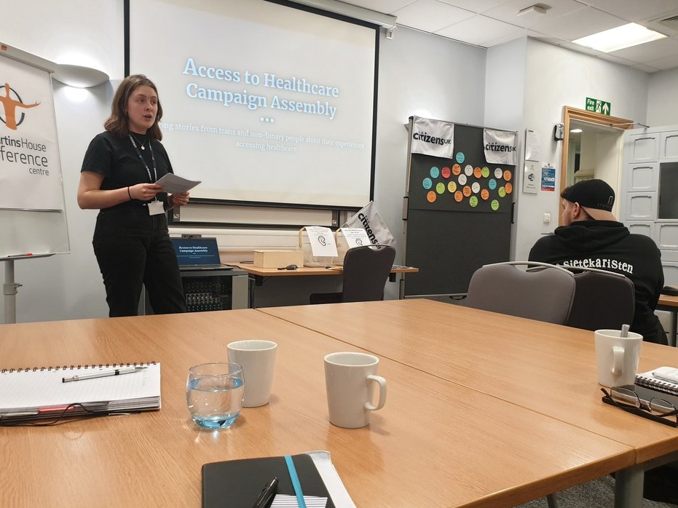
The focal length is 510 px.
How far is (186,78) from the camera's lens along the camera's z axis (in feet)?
11.9

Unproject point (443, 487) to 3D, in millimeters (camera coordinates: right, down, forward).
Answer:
(119, 266, 581)

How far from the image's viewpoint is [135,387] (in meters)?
0.84

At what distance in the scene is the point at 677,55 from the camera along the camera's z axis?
5399 millimetres

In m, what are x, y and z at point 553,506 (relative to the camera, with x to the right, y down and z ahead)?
(0.64, 0.75, 1.52)

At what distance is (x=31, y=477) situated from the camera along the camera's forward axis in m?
0.57

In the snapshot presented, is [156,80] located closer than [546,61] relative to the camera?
Yes

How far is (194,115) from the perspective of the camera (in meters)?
3.67

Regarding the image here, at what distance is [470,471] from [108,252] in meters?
2.16

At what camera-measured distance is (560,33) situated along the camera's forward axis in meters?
4.81

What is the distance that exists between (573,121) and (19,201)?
5.13 meters

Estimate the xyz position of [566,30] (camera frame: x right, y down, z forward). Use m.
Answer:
(2.10, -2.06, 4.74)

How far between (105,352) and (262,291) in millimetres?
2961

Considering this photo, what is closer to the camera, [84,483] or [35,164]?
[84,483]

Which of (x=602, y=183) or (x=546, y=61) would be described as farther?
(x=546, y=61)

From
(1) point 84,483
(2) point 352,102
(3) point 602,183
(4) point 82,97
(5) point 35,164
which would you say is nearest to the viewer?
(1) point 84,483

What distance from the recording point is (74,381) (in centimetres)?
86

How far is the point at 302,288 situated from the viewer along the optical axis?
4.25 m

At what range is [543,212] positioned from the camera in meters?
5.19

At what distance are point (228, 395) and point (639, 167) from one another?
6281 mm

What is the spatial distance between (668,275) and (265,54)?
4.79 metres

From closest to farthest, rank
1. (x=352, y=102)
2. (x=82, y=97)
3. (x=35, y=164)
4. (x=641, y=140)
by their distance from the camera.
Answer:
(x=35, y=164), (x=82, y=97), (x=352, y=102), (x=641, y=140)

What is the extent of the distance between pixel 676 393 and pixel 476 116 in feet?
15.4
